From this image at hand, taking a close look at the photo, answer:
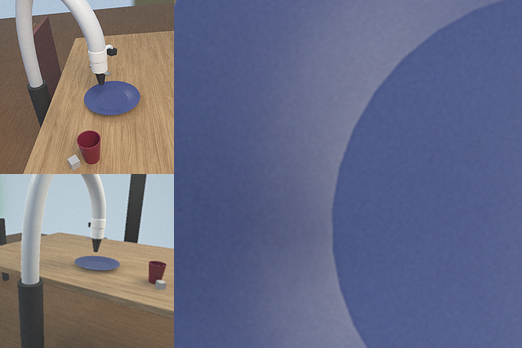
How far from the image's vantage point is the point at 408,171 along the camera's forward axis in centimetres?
17.7

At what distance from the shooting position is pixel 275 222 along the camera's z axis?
0.592 ft

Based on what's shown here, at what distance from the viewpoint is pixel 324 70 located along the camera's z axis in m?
0.175

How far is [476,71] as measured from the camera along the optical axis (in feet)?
0.563
